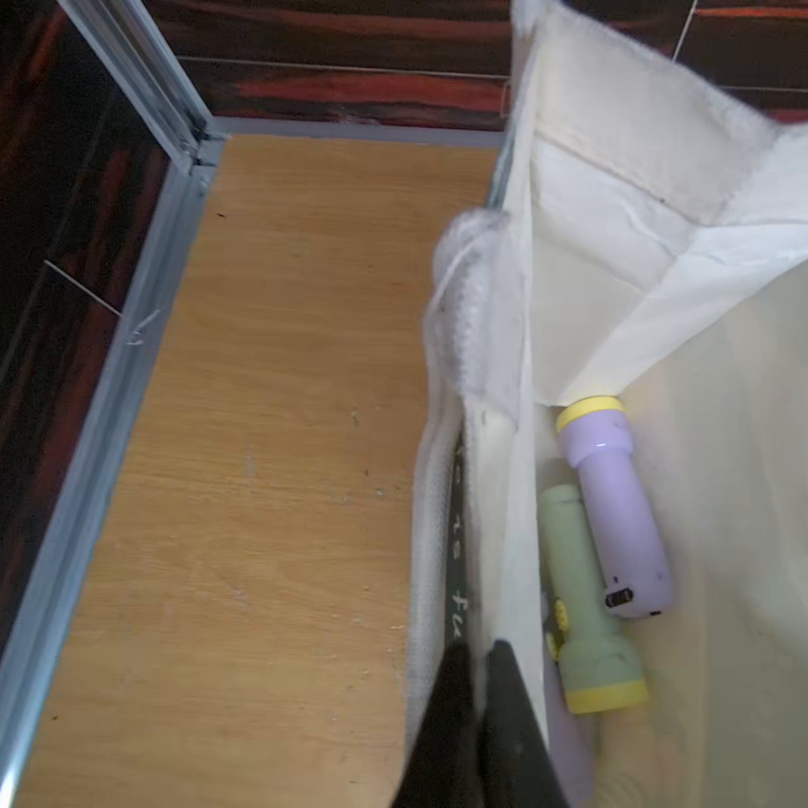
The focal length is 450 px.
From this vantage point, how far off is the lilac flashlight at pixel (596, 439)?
0.259 meters
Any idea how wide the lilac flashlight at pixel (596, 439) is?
0.033 meters
